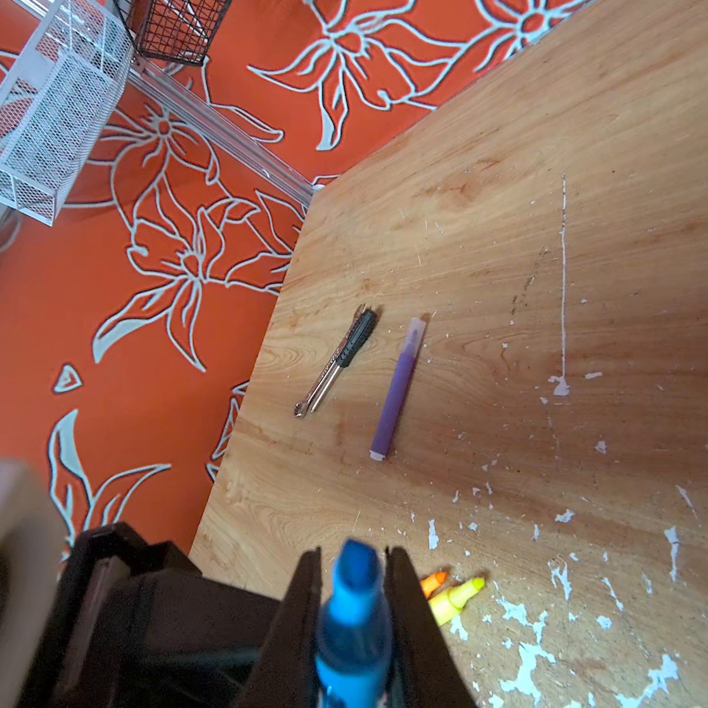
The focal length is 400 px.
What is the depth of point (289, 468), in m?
0.51
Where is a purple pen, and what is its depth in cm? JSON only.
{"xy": [396, 394], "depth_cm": 38.2}
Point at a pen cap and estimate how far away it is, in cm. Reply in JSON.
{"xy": [416, 328], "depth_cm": 39.7}
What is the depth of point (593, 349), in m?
0.26
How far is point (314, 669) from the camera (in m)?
0.06
